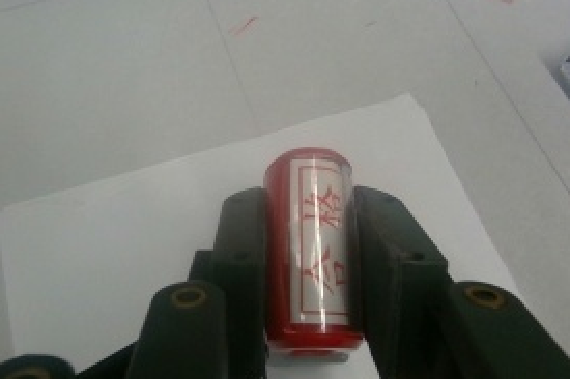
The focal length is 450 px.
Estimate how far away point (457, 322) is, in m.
0.066
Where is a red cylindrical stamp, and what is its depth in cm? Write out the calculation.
Location: (307, 183)
Endpoints: (312, 148), (315, 355)
Span in pixels = sqrt((315 - 312)^2 + (355 - 148)^2) = 207 px
Actual span ≈ 4.3 cm
Depth = focal length * actual span / span in pixels = 450 * 4.3 / 207 = 9.3 cm
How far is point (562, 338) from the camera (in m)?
0.134
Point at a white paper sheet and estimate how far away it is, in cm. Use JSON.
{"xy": [102, 239], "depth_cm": 14.5}
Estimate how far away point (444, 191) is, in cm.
15.1
